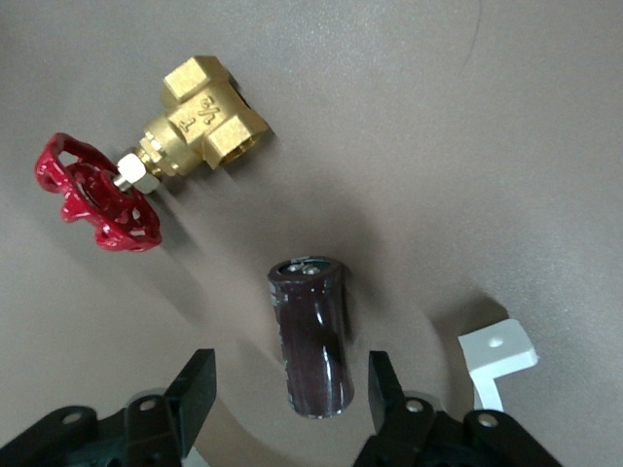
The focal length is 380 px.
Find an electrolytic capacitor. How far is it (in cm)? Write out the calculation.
Pixel: (311, 336)
Opposite edges: (305, 256), (316, 418)
Size in the image = √((316 − 305)² + (418 − 256)²) = 162 px
Physical size ≈ 6.5 cm
Distance from the camera = focal length × physical size ÷ size in the image = 380 × 6.5 ÷ 162 = 15.2 cm
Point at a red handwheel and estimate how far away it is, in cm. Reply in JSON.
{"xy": [93, 193], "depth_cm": 13.5}
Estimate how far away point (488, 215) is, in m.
0.152
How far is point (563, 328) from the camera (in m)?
0.161
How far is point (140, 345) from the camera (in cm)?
19.1
